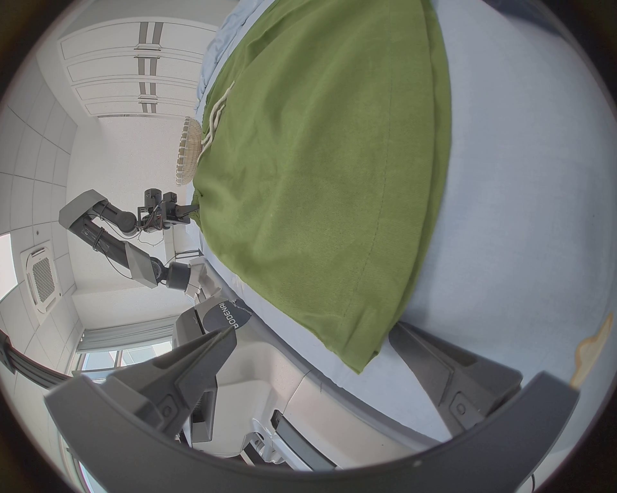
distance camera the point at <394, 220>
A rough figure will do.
3 inches
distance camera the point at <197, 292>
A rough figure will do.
16 inches
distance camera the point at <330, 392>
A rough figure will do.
4 inches
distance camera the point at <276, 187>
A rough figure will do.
5 inches
